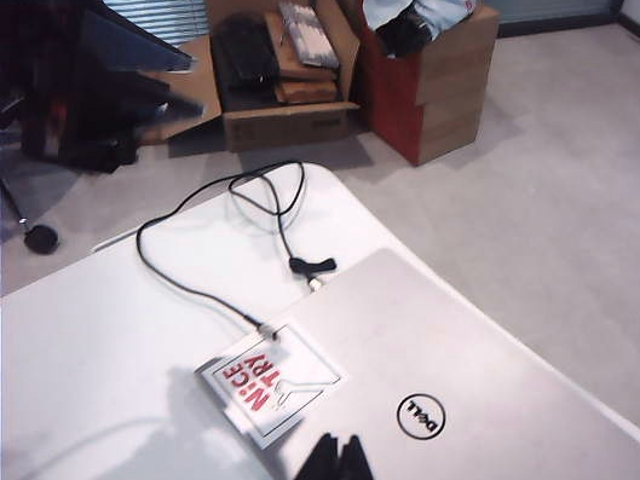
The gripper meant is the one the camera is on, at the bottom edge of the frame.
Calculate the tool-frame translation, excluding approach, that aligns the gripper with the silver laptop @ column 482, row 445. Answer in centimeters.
right: 7.3 centimeters, down: 28.0 centimeters
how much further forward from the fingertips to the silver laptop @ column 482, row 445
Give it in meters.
0.227 meters
